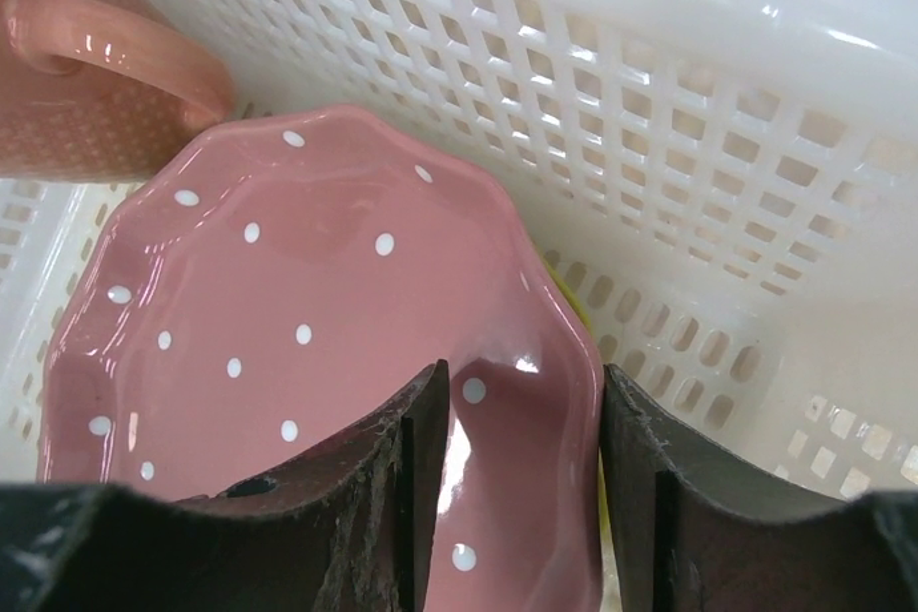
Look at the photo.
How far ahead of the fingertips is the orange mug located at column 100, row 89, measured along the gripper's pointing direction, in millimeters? about 58mm
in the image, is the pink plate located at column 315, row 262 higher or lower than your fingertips higher
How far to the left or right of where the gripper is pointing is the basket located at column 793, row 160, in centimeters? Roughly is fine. 5cm to the right
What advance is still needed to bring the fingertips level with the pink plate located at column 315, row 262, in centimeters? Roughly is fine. about 4cm
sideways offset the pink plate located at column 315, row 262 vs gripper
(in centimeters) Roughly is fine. 6cm to the left
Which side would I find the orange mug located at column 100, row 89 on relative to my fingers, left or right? left
